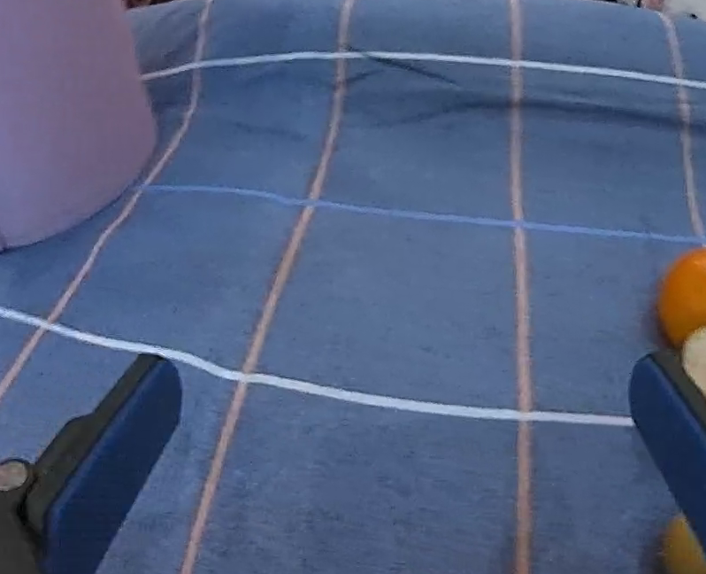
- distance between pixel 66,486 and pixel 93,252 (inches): 6.7
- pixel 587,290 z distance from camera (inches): 7.8
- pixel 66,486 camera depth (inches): 2.8
